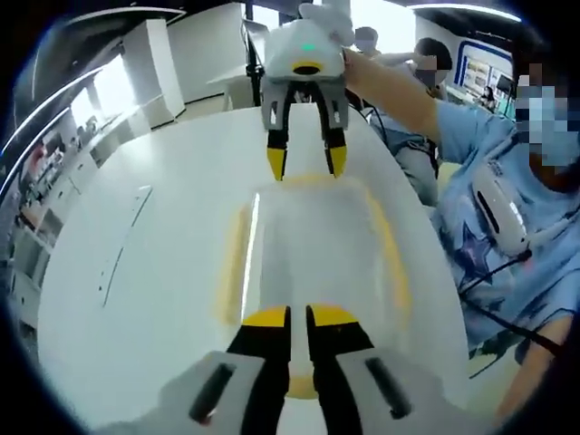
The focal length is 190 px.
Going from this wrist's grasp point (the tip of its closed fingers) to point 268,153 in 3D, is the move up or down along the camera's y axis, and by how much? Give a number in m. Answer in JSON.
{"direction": "up", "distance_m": 0.121}

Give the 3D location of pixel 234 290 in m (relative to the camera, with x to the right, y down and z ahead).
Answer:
(-0.073, 0.089, 0.211)

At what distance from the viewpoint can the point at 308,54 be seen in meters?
0.123

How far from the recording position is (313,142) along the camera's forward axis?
0.412m

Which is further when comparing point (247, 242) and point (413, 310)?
point (247, 242)

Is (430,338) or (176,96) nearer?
(430,338)

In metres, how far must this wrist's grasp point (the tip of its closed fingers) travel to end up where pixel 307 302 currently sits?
0.089

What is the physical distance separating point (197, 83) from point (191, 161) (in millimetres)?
4585

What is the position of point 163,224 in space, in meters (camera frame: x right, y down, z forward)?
(-0.234, 0.014, 0.283)

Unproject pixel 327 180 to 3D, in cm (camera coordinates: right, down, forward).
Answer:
(5.6, -6.2, 32.5)

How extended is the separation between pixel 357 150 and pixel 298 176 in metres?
0.157

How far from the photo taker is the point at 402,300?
18.8 centimetres

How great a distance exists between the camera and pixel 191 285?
8.43 inches

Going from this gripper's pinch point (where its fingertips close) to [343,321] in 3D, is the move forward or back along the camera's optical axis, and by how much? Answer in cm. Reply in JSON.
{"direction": "back", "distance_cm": 4.0}

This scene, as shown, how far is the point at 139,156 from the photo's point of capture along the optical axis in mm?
492

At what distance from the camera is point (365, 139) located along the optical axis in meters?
0.423

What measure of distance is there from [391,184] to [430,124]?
0.161m

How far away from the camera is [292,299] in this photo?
0.202 meters

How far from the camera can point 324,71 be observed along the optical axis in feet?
0.467

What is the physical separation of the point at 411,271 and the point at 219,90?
4.864m

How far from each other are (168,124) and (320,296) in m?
4.321

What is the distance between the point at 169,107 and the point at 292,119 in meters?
3.953

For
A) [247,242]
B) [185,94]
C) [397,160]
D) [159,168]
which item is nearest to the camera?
[247,242]

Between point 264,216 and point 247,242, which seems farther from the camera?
point 264,216

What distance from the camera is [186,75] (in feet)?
9.836

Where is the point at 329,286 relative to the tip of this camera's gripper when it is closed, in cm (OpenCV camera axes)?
(4.2, 3.1, 8.5)

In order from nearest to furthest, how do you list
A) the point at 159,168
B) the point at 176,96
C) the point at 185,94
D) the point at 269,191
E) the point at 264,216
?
the point at 264,216, the point at 269,191, the point at 159,168, the point at 176,96, the point at 185,94
